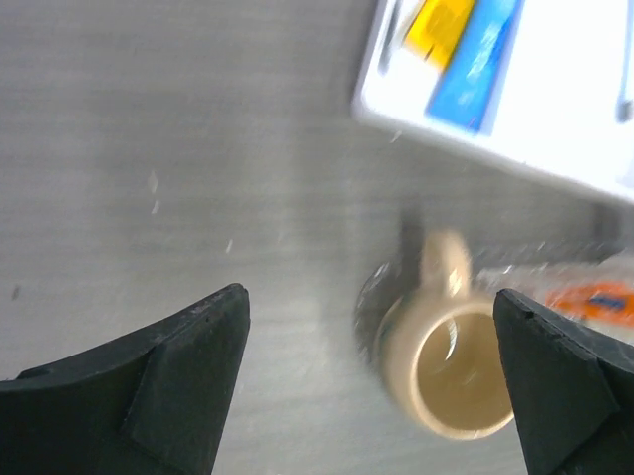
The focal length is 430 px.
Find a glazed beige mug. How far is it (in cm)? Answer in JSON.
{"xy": [438, 357], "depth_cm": 34.5}
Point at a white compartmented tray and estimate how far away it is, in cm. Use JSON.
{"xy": [558, 139], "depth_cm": 37.5}
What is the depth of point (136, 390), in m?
0.078
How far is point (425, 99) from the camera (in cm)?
33.9
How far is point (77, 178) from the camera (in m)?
0.284
